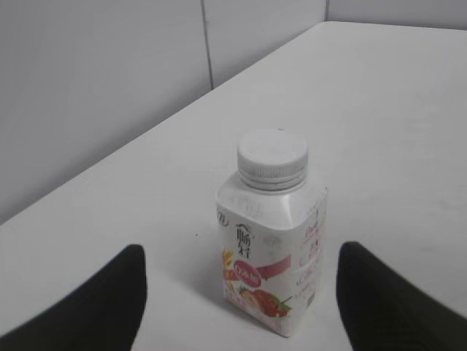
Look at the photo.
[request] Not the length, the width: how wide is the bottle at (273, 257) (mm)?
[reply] 62 millimetres
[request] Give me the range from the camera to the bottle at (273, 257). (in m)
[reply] 0.197 metres
